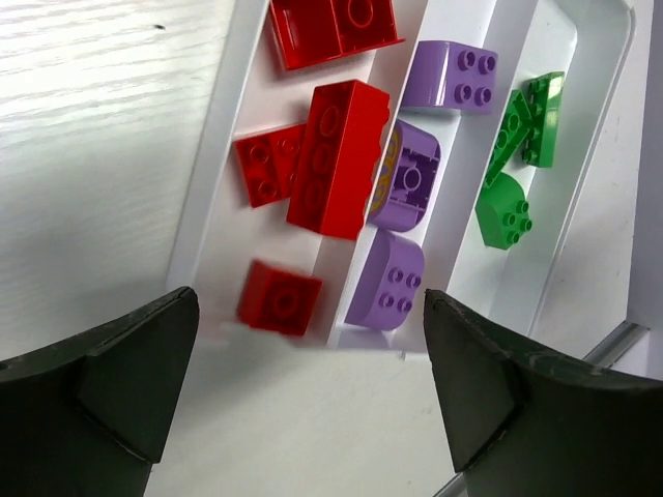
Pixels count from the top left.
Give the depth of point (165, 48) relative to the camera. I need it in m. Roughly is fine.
roughly 0.17m
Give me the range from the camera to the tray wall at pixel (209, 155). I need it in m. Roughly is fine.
roughly 0.17m
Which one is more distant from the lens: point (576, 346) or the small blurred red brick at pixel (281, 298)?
point (576, 346)
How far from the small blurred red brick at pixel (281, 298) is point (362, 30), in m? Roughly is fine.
roughly 0.13m
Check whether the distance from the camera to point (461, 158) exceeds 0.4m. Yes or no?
no
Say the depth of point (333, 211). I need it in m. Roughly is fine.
roughly 0.17m
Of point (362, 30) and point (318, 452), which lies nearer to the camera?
point (362, 30)
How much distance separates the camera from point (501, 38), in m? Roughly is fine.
roughly 0.25m
